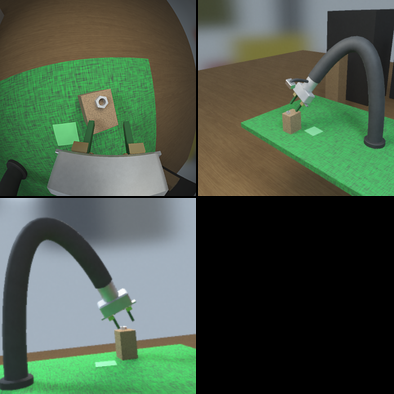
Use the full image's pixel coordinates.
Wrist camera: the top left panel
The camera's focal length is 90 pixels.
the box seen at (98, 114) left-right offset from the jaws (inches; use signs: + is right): -0.7
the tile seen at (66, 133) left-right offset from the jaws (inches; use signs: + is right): -4.7
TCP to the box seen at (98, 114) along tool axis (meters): 0.018
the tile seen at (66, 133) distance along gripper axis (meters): 0.039
